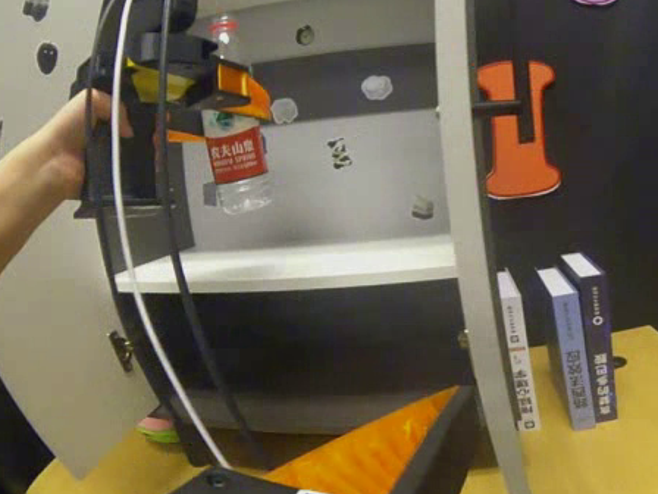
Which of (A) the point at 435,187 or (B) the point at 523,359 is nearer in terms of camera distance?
(B) the point at 523,359

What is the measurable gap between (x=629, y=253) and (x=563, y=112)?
0.37 m

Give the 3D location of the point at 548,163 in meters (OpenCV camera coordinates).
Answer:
(0.421, -0.183, 0.821)

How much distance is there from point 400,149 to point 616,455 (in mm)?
670

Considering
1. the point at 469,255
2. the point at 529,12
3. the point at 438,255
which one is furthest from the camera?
the point at 529,12

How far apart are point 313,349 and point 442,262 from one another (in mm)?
457

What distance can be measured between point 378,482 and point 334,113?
0.76 meters

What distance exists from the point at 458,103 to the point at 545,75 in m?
0.72

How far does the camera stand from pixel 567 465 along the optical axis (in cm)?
59.7

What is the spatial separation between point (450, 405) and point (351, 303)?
0.75 m

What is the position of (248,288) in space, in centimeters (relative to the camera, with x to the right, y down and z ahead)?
(-9.9, 5.6, 56.2)

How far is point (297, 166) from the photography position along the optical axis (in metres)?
0.83

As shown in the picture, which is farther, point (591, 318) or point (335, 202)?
point (335, 202)

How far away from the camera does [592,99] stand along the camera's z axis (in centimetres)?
76.9

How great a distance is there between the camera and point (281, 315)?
0.94 meters

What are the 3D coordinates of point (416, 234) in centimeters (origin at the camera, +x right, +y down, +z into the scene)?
(15.3, -2.5, 81.0)

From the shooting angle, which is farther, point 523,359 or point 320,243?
point 320,243

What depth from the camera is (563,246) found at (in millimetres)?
857

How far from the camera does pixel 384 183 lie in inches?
31.59

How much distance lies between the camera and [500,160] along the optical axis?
81.7 centimetres

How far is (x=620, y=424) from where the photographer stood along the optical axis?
2.085 ft

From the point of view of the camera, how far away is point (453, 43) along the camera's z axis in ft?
0.67

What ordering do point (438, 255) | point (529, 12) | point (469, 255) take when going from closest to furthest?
point (469, 255) → point (438, 255) → point (529, 12)
